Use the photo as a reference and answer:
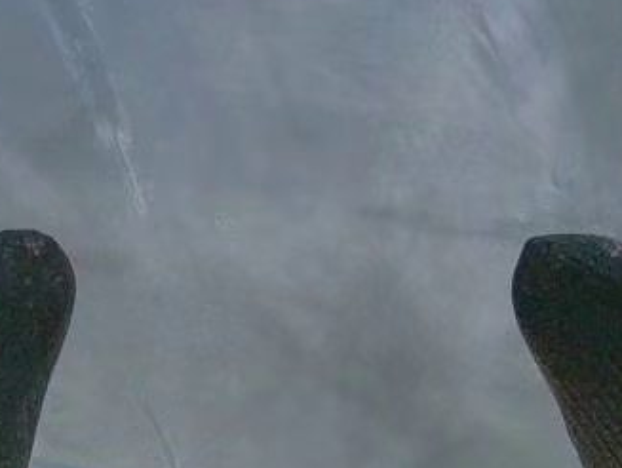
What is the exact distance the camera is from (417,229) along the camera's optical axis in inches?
16.86

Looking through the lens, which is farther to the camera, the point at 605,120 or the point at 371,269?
the point at 371,269

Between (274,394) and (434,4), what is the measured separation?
1.091 ft

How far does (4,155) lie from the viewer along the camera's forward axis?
1.584ft

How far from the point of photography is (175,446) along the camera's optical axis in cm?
68.9

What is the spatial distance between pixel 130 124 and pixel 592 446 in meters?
0.38

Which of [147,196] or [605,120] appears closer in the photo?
[605,120]

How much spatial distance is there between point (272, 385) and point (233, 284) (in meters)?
0.10

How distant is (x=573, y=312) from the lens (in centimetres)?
9.2

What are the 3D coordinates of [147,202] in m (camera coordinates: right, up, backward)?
(-0.102, 0.020, -0.475)

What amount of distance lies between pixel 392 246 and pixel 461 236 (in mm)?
40

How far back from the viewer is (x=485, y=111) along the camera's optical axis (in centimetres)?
36.9

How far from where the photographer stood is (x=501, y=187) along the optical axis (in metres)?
0.40

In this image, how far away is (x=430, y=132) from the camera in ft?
1.26

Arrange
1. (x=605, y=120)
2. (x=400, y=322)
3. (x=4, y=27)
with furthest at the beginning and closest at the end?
1. (x=400, y=322)
2. (x=4, y=27)
3. (x=605, y=120)

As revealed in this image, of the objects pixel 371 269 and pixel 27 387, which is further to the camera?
pixel 371 269

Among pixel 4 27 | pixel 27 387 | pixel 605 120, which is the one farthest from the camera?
pixel 4 27

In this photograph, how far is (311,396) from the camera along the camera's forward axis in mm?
564

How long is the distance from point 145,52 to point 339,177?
12.3cm

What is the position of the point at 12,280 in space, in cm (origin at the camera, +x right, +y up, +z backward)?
(-3.3, -0.5, -8.3)

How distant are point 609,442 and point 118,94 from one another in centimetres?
37.9

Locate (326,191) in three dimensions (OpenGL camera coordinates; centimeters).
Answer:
(0.8, 2.4, -42.7)

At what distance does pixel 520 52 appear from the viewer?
1.132 ft
